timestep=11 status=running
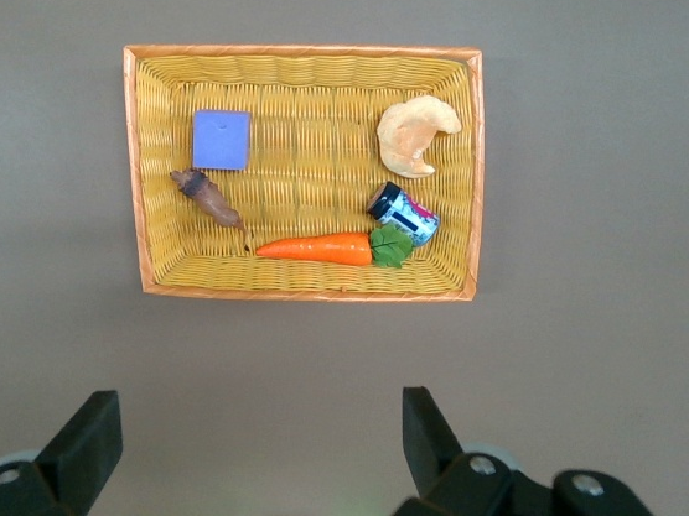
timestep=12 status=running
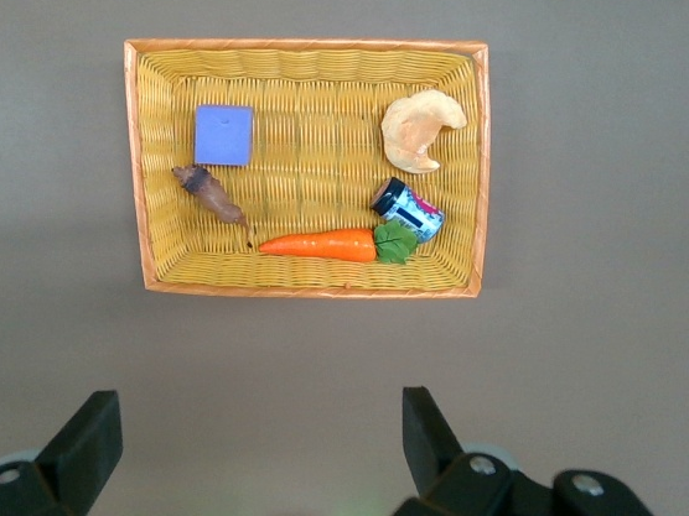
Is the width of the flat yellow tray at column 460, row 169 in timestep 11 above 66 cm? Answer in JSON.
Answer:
{"answer": false}
